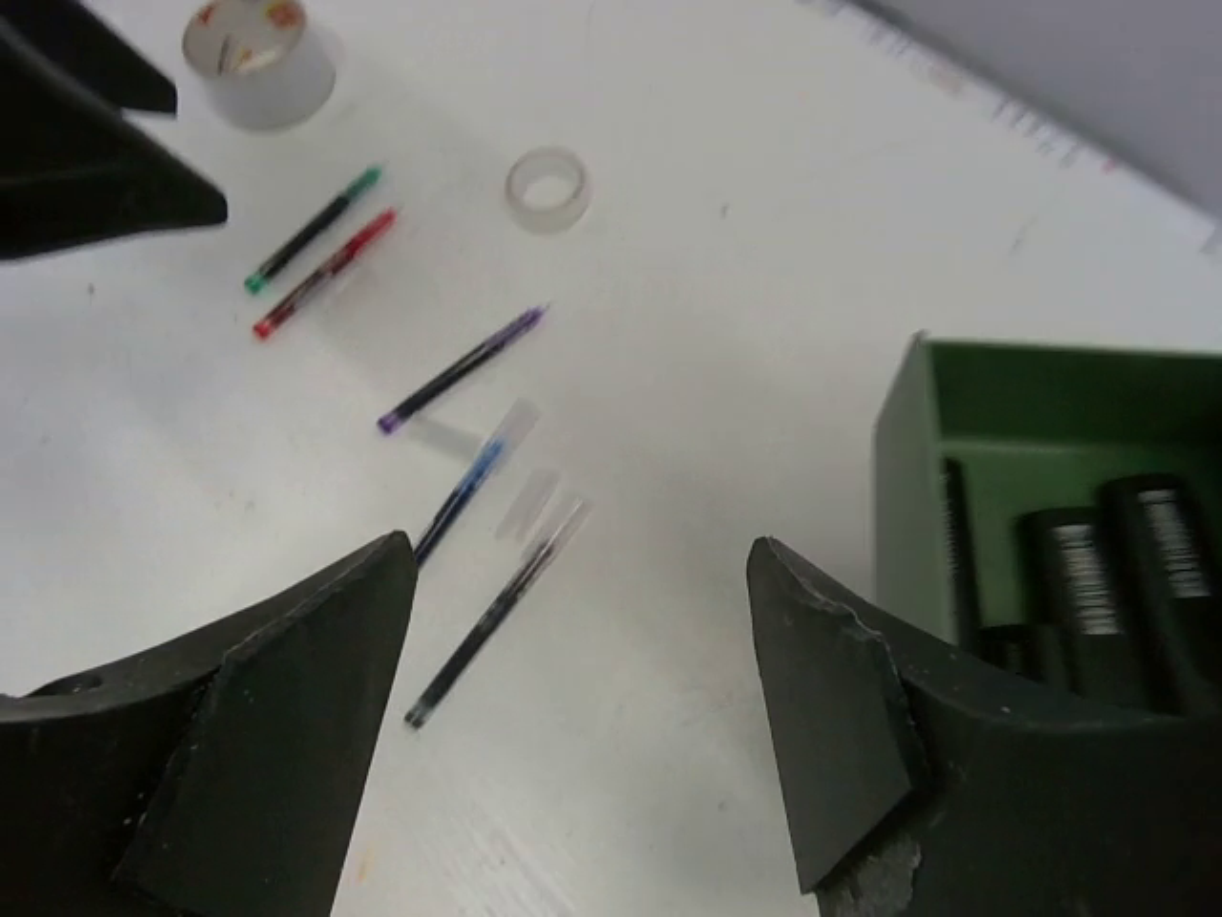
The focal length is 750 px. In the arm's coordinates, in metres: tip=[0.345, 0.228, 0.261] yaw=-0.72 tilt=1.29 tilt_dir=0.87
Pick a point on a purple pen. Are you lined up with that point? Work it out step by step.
Purple pen: pixel (531, 316)
Where the gripper would land if lowered vertically: (632, 694)
Offset right in the picture ≈ -0.057 m
Offset up in the picture ≈ 0.213 m
Picture right, in the arm's axes = (cos(yaw), sin(yaw)) = (cos(-0.72), sin(-0.72)) = (0.752, -0.659)
Picture up, in the arm's axes = (-sin(yaw), cos(yaw)) = (0.659, 0.752)
Move = offset right × picture right + offset up × picture up = -0.057 × (0.752, -0.659) + 0.213 × (0.659, 0.752) = (0.098, 0.198) m
New position = tip + move = (0.345, 0.228) + (0.098, 0.198) = (0.443, 0.426) m
Length of the move = √(0.098² + 0.198²) = 0.221 m
Lined up (within 0.02 m)? 0.221 ≥ 0.02, so no
